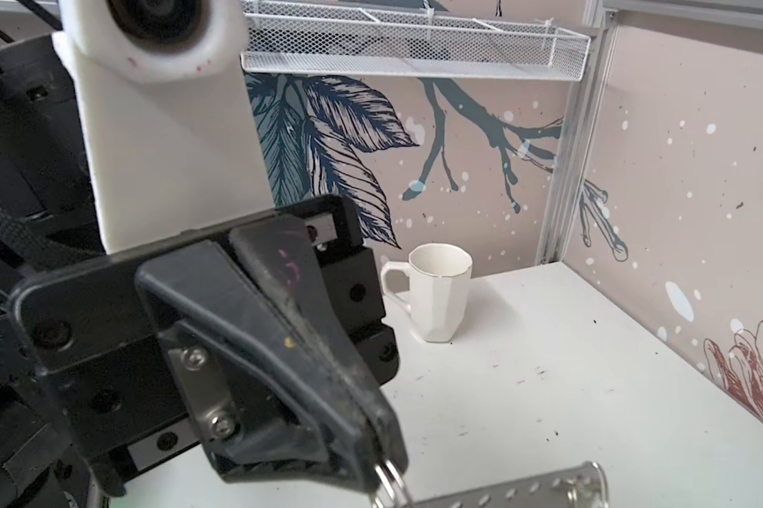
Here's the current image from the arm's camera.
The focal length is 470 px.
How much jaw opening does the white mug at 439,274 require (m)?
About 0.111 metres, judging by the image.
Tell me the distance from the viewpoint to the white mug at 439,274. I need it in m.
I'd say 0.586 metres.
